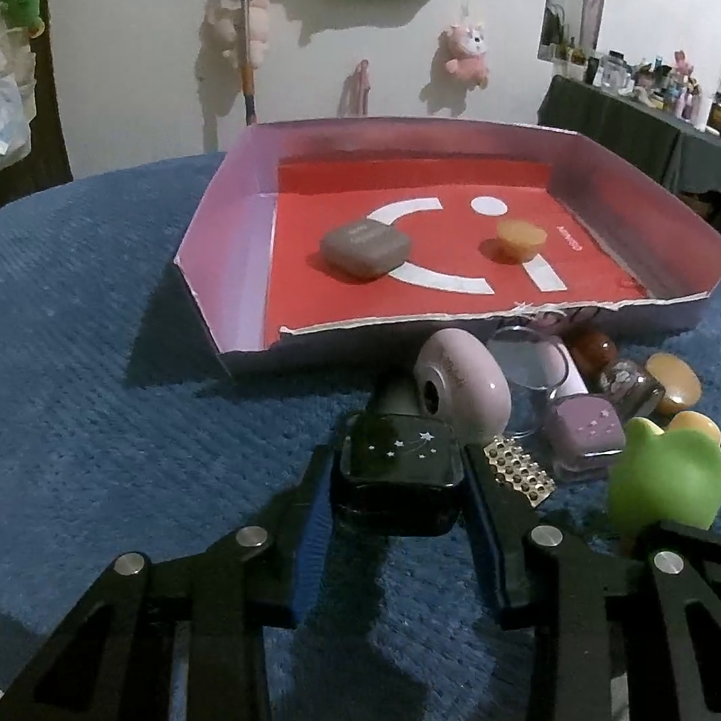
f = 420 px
Given the pink oval case seen at (464, 383) and the small orange cap, return the one farther from the camera.
Options: the small orange cap | the pink oval case
the small orange cap
What does the grey case seen at (364, 248) measure across?
Options: 52.3 cm | 11.6 cm | 24.6 cm | 5.4 cm
5.4 cm
What is the depth value of the grey case seen at (364, 248)?
Options: 37.4 cm | 85.3 cm | 56.5 cm | 24.8 cm
24.8 cm
Is the brown-capped jar nearer the camera than the purple polish bottle, or is it the reverse?
Options: the purple polish bottle | the brown-capped jar
the purple polish bottle
How much distance lies between the small orange cap seen at (521, 238) and the pink oval case seen at (464, 383), point to point?
Options: 17.0 cm | 11.3 cm
17.0 cm
Quick check: how far is the orange lid seen at (672, 383) from the brown-capped jar seen at (594, 351)?
Options: 5.0 cm | 7.5 cm | 11.3 cm | 3.4 cm
5.0 cm
